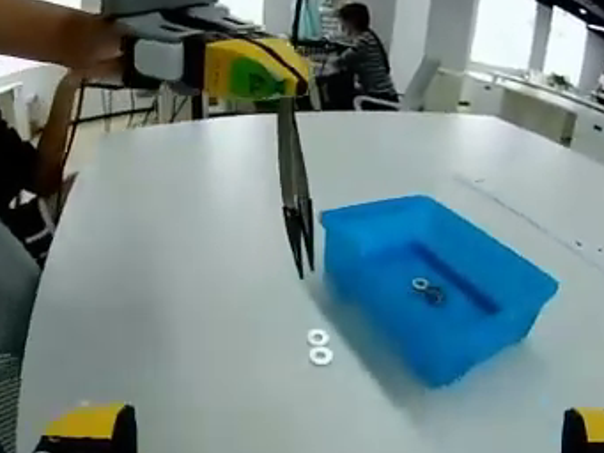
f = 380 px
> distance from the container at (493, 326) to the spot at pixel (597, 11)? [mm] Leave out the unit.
6969
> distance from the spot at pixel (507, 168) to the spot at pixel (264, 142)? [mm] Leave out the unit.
458
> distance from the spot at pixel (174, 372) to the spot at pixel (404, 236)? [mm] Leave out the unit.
248
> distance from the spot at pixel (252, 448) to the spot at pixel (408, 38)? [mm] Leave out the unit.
4653
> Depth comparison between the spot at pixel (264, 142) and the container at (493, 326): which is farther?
spot at pixel (264, 142)
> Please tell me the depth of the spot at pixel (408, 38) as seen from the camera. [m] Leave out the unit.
3.961
